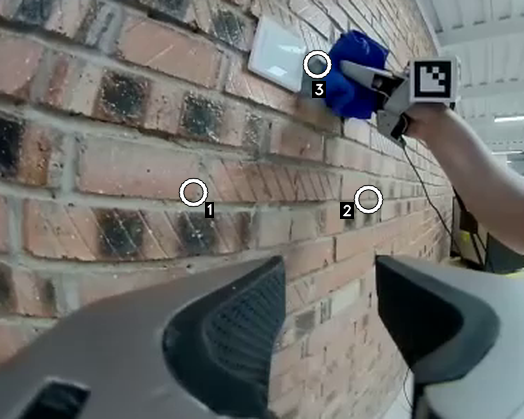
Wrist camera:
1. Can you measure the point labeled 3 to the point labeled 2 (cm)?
32.2 cm
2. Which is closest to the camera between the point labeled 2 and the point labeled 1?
the point labeled 1
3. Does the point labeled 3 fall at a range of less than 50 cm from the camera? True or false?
true
